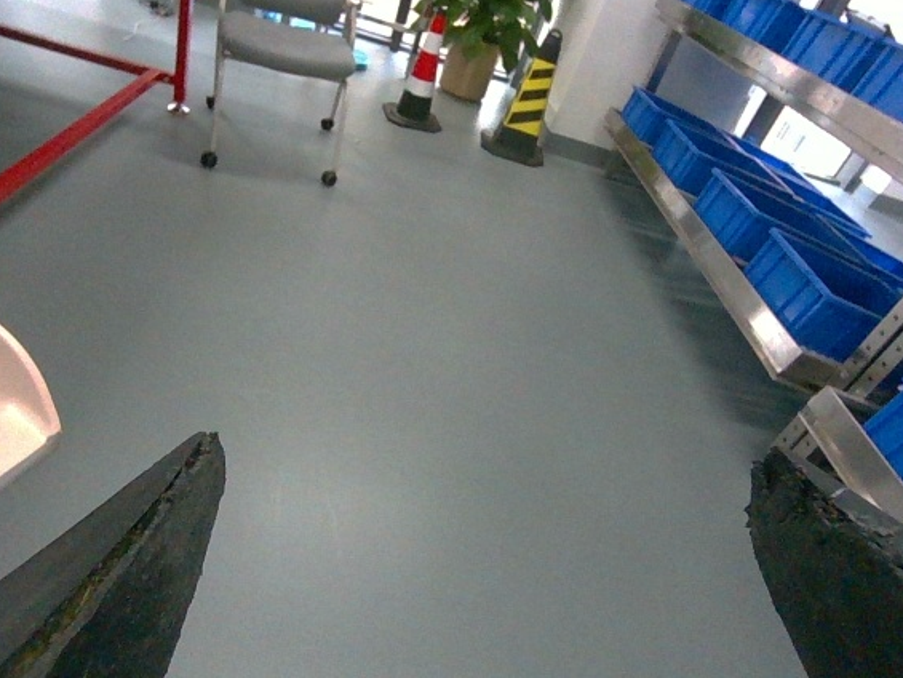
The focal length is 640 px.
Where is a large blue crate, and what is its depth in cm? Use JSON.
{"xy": [827, 301], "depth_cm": 165.3}
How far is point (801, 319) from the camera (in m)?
1.712
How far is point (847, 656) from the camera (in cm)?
7.9
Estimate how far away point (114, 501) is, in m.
0.081
